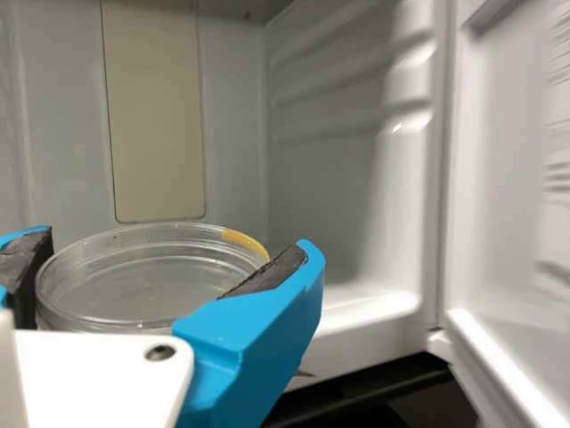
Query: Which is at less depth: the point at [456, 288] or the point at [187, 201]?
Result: The point at [456, 288]
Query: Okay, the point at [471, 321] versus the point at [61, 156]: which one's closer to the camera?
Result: The point at [471, 321]
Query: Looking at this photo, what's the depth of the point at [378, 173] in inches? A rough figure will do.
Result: Approx. 13 in
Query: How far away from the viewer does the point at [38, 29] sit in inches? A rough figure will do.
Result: Approx. 16 in
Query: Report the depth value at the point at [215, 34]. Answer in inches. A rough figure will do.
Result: Approx. 18 in
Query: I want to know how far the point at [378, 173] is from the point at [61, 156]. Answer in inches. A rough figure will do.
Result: Approx. 13 in
